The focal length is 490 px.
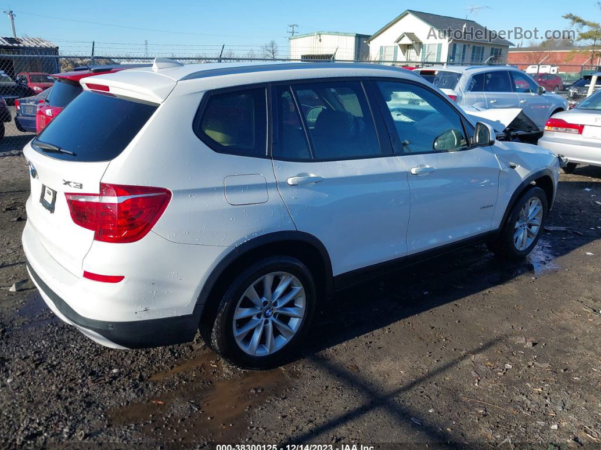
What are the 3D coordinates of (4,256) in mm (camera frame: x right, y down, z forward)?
(-2962, 320, 4866)

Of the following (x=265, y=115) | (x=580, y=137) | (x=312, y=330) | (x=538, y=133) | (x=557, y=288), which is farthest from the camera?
(x=538, y=133)

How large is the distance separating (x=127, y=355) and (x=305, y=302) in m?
1.28

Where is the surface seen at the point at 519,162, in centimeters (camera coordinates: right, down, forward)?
(214, -60, 474)

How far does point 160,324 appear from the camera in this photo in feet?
8.89

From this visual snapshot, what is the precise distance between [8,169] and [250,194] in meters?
7.86

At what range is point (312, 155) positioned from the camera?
127 inches

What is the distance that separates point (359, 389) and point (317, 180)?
4.45 feet

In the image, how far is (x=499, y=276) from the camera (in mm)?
4844

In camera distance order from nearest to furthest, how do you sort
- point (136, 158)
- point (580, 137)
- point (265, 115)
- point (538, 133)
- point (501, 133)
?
point (136, 158)
point (265, 115)
point (501, 133)
point (580, 137)
point (538, 133)

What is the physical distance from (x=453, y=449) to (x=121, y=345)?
74.7 inches

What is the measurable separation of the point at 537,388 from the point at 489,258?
91.8 inches

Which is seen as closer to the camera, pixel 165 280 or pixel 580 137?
pixel 165 280

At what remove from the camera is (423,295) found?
4401 mm

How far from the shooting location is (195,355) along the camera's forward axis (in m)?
3.39

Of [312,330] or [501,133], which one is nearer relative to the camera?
[312,330]

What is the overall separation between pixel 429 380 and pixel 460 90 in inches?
319

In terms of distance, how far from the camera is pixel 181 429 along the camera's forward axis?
106 inches

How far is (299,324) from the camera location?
336cm

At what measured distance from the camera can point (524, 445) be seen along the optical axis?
265cm

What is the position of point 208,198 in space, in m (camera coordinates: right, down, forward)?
(-0.52, -0.15, 2.72)

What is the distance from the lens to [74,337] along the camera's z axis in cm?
352

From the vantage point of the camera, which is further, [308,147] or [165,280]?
[308,147]
